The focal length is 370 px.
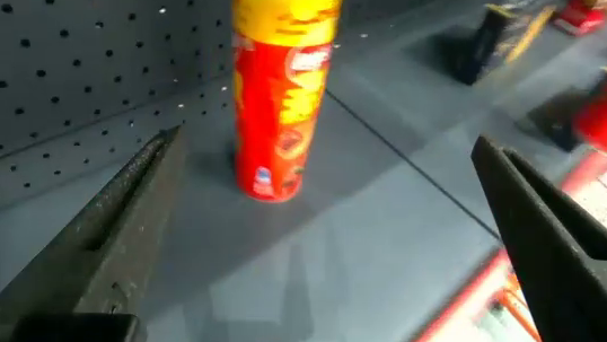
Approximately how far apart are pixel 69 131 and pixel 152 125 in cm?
7.3

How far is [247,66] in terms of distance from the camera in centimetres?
25.8

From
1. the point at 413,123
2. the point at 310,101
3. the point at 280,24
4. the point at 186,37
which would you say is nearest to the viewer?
the point at 280,24

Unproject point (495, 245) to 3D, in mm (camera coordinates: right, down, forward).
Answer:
(185, 72, 367)

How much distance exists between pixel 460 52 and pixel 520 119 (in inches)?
5.64

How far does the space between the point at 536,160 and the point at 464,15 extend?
0.32m

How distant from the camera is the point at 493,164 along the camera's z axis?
11.4cm

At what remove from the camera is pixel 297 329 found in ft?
0.96

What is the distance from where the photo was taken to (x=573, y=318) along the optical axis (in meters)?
0.08

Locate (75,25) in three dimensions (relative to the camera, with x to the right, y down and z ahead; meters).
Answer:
(-0.161, -0.102, 0.262)

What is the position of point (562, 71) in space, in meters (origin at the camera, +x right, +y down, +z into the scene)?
(0.405, -0.156, 0.595)

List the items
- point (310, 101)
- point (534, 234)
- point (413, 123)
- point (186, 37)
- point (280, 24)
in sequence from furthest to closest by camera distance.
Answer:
point (413, 123), point (186, 37), point (310, 101), point (280, 24), point (534, 234)

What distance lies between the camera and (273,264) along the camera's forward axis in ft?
1.07

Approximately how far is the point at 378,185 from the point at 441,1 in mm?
363

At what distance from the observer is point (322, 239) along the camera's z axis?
1.134 feet

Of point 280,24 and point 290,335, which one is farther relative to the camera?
point 290,335

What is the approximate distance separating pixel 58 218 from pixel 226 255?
0.496 ft

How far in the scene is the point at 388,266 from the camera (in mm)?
337

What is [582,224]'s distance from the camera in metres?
0.09

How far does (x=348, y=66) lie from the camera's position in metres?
0.51

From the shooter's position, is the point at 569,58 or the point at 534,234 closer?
the point at 534,234

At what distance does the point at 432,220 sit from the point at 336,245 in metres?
0.10

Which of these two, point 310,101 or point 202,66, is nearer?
point 310,101
